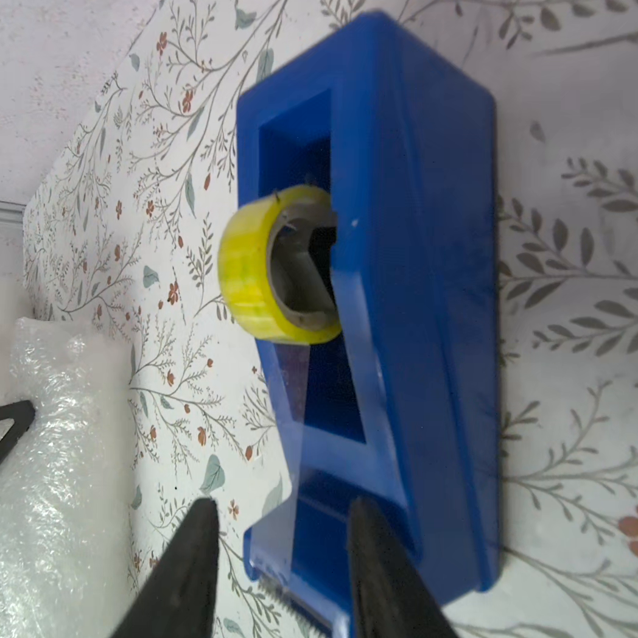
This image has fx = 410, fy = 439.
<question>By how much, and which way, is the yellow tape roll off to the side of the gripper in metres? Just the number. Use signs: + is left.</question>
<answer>0.010</answer>
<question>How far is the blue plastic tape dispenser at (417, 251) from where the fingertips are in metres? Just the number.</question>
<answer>0.070</answer>
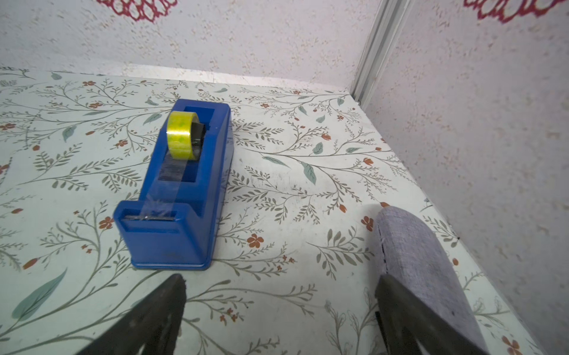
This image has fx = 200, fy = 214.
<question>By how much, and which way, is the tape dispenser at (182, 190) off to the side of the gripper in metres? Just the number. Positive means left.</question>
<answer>0.081</answer>
